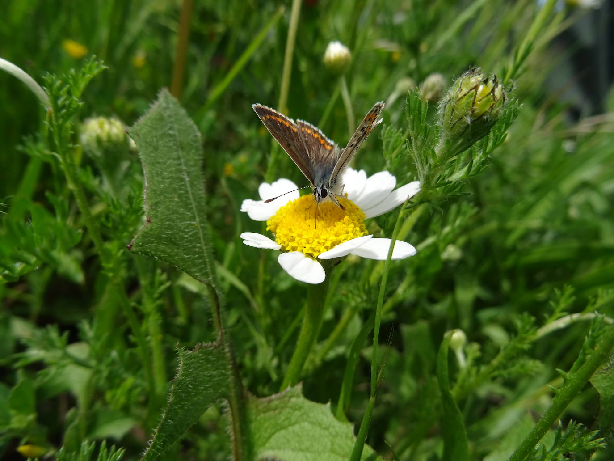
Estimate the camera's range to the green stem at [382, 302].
I'd estimate 93 millimeters.

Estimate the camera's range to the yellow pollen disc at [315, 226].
I'd estimate 106 millimeters.

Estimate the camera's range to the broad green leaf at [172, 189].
I'd estimate 109 millimeters.

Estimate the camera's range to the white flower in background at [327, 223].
I'd estimate 106 millimeters.

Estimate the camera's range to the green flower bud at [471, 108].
I'd estimate 93 millimeters.

